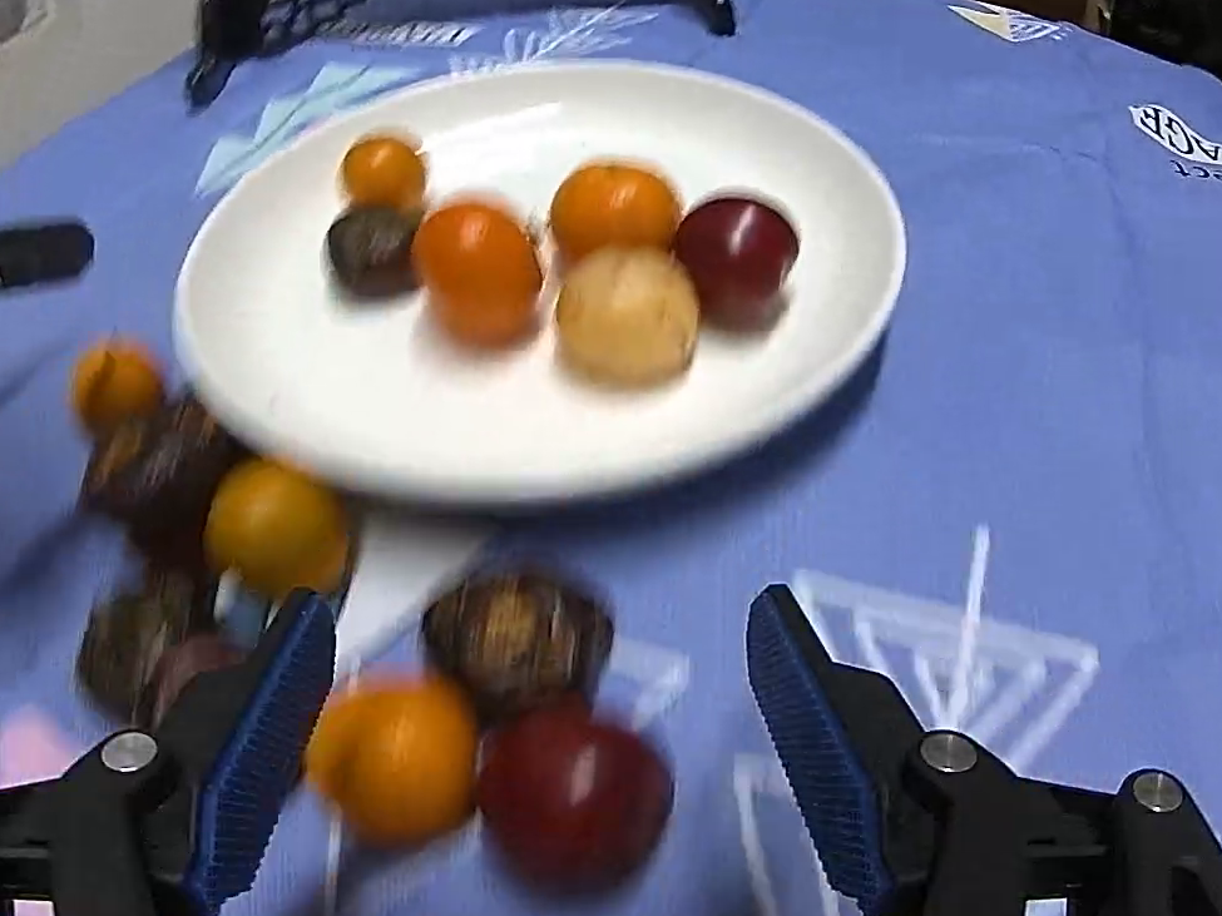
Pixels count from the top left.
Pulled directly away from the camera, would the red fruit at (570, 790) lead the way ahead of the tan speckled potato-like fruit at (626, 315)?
no

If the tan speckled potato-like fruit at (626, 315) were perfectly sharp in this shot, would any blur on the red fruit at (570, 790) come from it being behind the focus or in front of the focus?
in front of the focus

